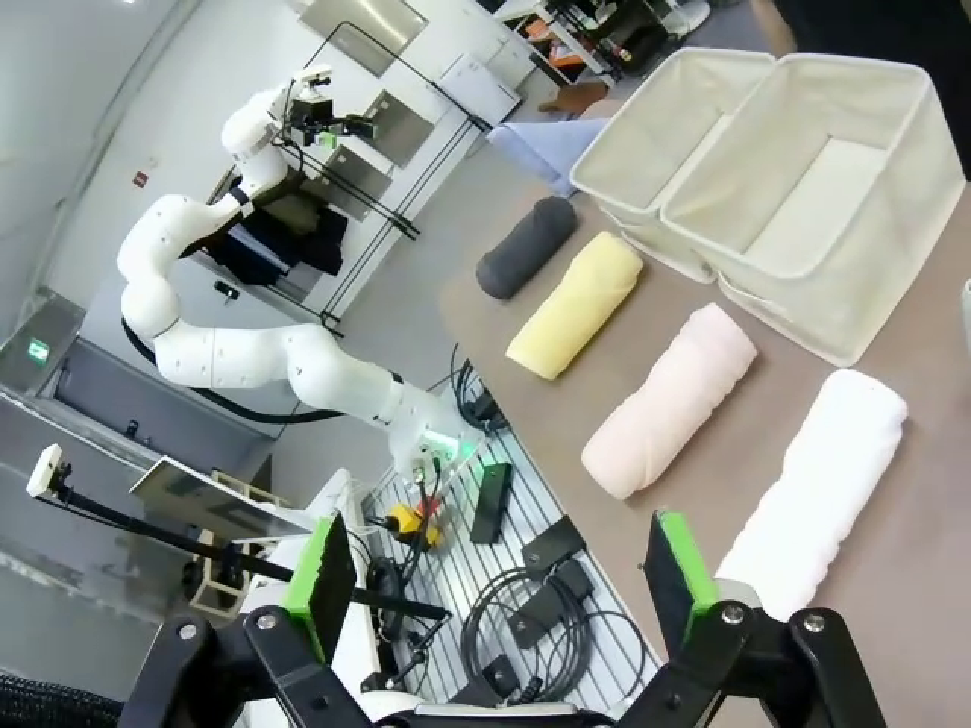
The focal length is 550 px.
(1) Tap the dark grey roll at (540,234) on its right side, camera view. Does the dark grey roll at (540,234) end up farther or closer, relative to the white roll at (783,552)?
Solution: farther
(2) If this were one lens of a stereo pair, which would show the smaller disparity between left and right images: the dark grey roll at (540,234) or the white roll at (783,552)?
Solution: the dark grey roll
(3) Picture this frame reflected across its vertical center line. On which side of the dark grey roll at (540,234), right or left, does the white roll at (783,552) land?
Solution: left
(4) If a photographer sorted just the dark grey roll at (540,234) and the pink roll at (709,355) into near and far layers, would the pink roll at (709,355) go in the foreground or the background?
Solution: the foreground
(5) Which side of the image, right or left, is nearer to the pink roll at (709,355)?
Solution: right
